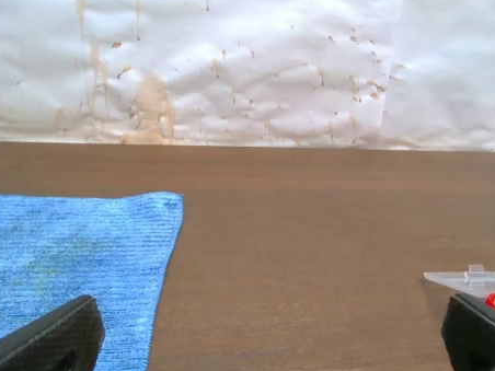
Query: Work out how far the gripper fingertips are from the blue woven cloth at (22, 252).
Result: Around 36 cm.
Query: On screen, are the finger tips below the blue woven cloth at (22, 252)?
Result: Yes.
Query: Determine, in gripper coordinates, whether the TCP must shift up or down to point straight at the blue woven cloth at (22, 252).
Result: Down.
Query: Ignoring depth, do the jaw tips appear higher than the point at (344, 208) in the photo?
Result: No.
